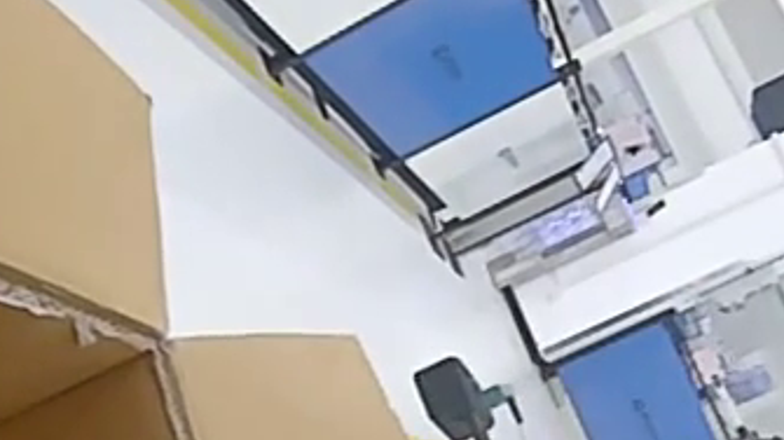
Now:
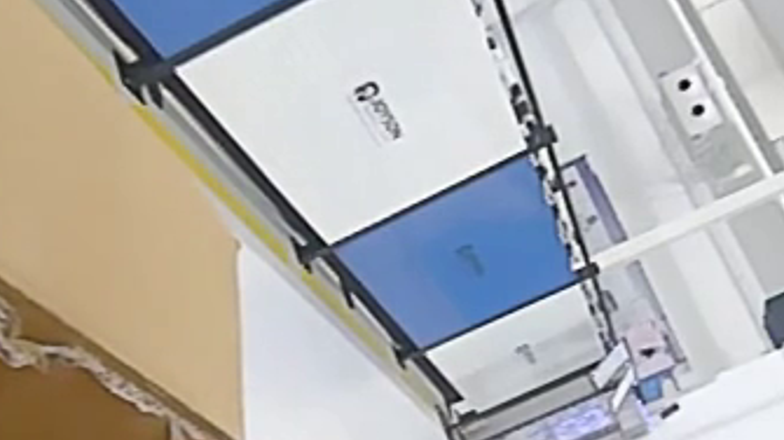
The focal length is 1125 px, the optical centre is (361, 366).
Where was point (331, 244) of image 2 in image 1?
[300, 52]
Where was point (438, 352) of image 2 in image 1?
[418, 159]
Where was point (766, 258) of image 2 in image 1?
[754, 44]
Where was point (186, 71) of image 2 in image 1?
out of view
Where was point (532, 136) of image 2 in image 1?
out of view
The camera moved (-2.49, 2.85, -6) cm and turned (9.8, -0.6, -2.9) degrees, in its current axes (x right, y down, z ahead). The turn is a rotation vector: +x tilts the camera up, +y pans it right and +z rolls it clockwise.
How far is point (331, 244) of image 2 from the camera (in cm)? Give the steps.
Match in image 1: (300, 52)
Lens distortion: small
Corrected for the turn = (300, 52) rotated by (-9.8, 0.6, 2.9) degrees = (324, 250)
Shift in x = 324 − 331 = -7 px, too small to triangulate
Depth by eye ≈ 414.9 cm
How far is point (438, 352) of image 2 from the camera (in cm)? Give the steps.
Match in image 1: (418, 159)
Lens distortion: small
Corrected for the turn = (418, 159) rotated by (-9.8, 0.6, 2.9) degrees = (434, 357)
Shift in y = 357 − 352 = 5 px, too small to triangulate
Depth by eye ≈ 513.7 cm
